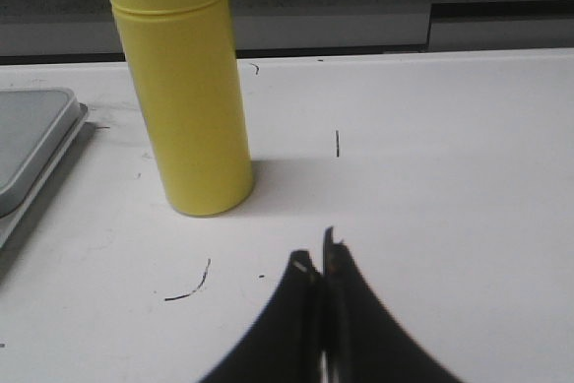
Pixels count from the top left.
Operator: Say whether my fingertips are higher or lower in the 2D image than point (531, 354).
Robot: higher
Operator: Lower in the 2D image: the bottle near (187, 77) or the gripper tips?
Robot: the gripper tips
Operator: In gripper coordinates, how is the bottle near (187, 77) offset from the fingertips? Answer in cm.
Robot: left by 7.4 cm, up by 1.5 cm, forward by 17.0 cm
